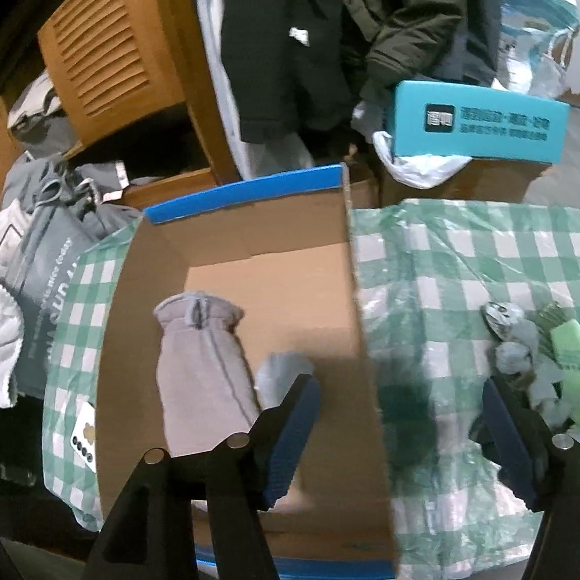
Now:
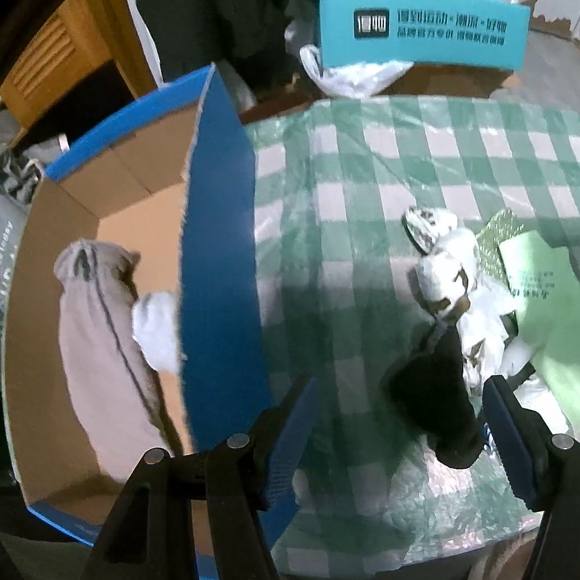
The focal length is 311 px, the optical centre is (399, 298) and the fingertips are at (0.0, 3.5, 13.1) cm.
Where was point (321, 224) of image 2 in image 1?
[422, 311]
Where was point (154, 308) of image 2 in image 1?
[281, 366]
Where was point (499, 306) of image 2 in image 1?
[551, 377]
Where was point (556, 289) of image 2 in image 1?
out of view
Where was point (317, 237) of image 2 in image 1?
[419, 321]
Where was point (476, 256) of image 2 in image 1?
[537, 341]
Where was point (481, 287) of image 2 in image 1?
[540, 364]
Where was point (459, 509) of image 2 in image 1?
[518, 527]
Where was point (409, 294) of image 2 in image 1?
[488, 368]
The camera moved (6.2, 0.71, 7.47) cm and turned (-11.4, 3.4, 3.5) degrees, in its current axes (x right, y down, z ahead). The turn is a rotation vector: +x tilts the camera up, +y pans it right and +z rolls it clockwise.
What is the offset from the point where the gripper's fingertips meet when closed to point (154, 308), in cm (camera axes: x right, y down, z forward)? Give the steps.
Same point in image 1: (281, 366)
Lens distortion: too large to triangulate
Depth ≈ 16.7 cm
Right of the camera ≈ -17.1 cm
Down from the camera ≈ 0.7 cm
Offset = (right, down, depth) − fingertips = (-17.1, 0.7, 16.7) − (0.0, 3.5, 13.1) = (-17.1, -2.8, 3.6) cm
Between the fingers? no
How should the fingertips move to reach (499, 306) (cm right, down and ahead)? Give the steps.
Same point in image 1: (551, 377)
Lens distortion: too large to triangulate
Depth ≈ 20.1 cm
Right of the camera ≈ 6.8 cm
Down from the camera ≈ 0.5 cm
Offset = (right, down, depth) − fingertips = (6.8, 0.5, 20.1) − (0.0, 3.5, 13.1) = (6.8, -3.0, 7.0) cm
Between the fingers? no
